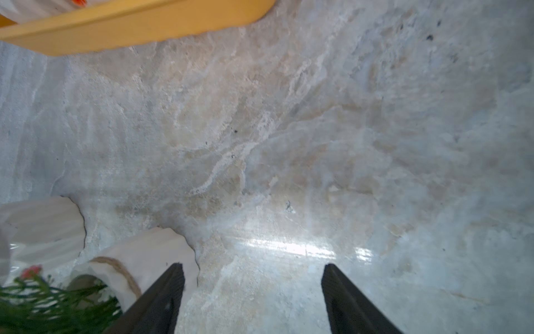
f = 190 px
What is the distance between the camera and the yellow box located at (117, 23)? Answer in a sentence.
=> The yellow box lies at roughly 0.176 meters from the camera.
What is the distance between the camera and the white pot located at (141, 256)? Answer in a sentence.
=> The white pot located at (141, 256) lies at roughly 0.190 meters from the camera.
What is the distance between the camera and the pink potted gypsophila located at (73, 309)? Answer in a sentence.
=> The pink potted gypsophila located at (73, 309) lies at roughly 0.165 meters from the camera.
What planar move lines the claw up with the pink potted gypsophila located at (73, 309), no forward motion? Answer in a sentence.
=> The in-plane displacement between the gripper axis and the pink potted gypsophila located at (73, 309) amounts to 0.161 meters to the left and 0.091 meters down.
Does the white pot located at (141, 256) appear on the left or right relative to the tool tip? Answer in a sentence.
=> From the hand's current position, the white pot located at (141, 256) is to the left.
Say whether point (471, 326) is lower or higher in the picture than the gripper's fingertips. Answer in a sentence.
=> In the picture, point (471, 326) appears lower than the gripper's fingertips.
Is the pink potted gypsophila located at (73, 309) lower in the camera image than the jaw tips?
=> Yes.
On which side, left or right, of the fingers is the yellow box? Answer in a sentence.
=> For alignment with the yellow box, the direction of travel is left.
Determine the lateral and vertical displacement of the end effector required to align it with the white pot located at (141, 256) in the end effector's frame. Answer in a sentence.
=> To line the gripper up with the white pot located at (141, 256) in its own frame, it should move 0.116 meters to the left and 0.073 meters down.
